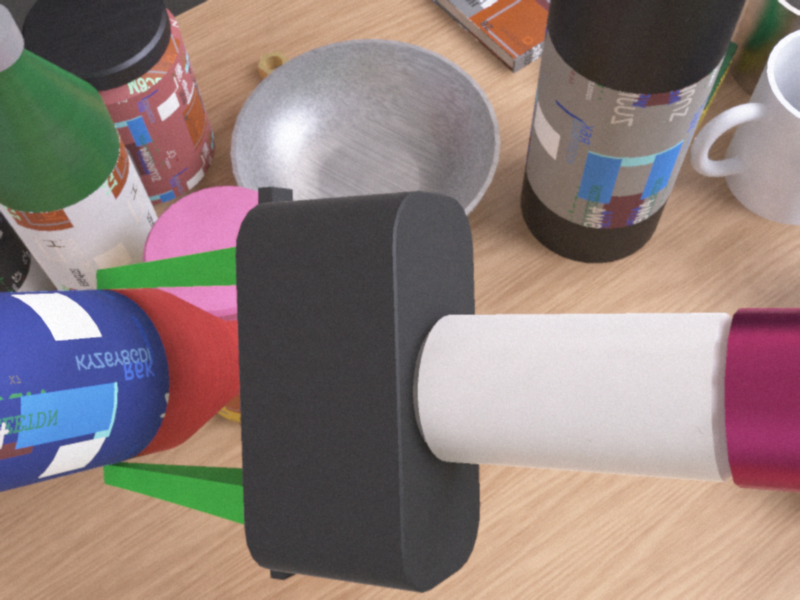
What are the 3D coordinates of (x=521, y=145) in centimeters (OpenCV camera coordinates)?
(8.0, -10.2, 61.5)

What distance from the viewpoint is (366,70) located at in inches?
24.16

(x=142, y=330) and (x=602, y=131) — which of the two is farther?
(x=602, y=131)

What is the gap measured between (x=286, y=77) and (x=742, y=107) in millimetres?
279

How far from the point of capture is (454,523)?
265 millimetres

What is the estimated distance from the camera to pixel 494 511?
1.636ft

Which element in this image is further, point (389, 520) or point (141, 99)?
point (141, 99)

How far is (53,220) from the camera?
0.451m

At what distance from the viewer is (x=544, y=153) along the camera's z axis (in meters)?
0.512

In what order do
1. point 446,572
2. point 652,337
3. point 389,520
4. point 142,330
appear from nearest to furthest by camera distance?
point 652,337, point 389,520, point 446,572, point 142,330

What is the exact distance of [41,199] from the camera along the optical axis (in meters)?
0.435

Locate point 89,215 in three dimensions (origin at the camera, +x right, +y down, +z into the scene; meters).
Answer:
(-0.153, -0.042, 0.458)

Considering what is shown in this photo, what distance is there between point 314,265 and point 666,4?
0.729ft

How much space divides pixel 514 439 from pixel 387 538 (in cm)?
4.3

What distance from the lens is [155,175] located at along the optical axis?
569 mm

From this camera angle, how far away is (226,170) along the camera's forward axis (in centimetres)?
61.2

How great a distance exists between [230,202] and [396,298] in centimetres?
21.8
